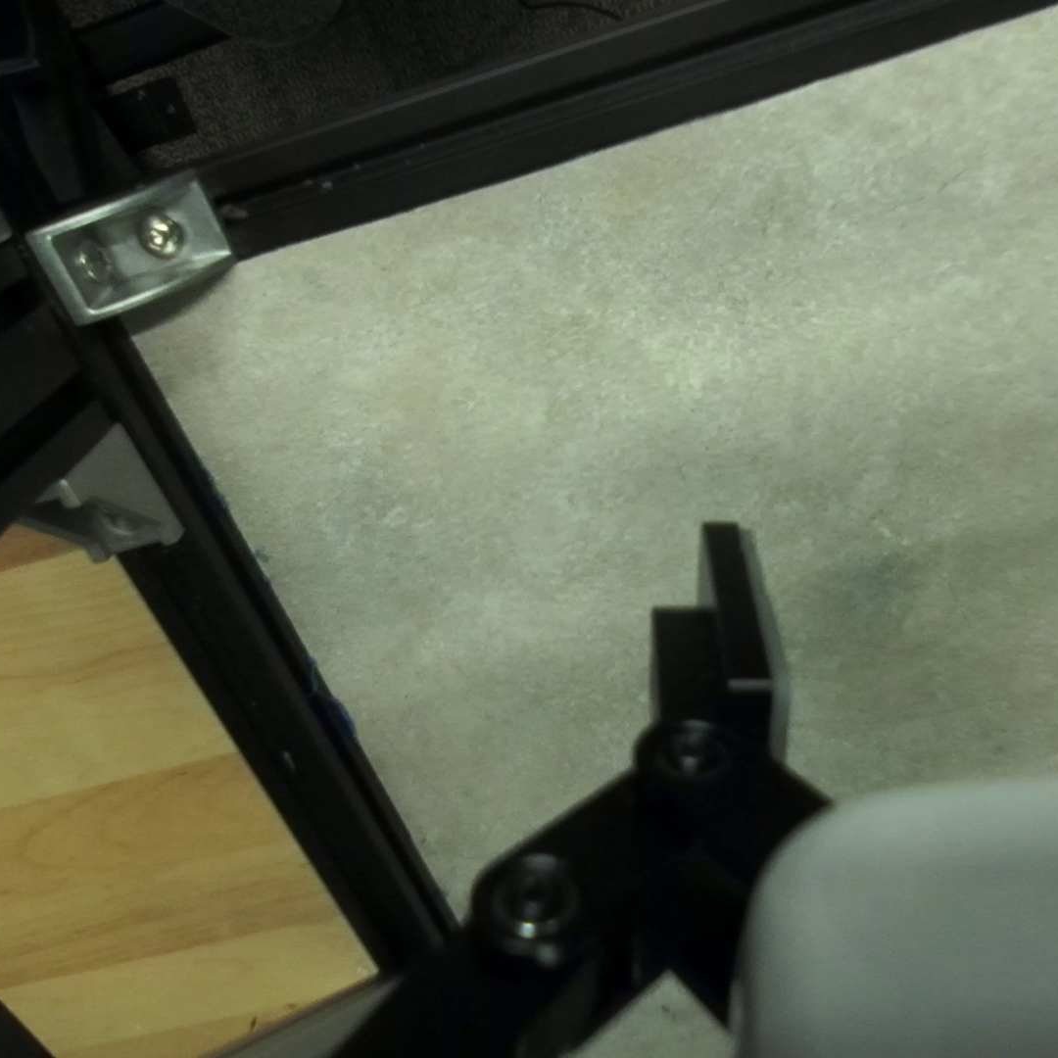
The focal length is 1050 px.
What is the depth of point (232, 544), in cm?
25.0
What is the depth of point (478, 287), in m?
0.23
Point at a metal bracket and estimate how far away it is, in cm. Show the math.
Location: (136, 250)
Endpoints: (50, 282), (216, 214)
Span in the image = √((216 - 50)² + (282 - 214)²) = 179 px
Actual span ≈ 3.5 cm
Distance from the camera = focal length · actual span / span in the image = 1050 · 3.5 / 179 = 20.5 cm
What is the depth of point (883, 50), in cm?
20.5
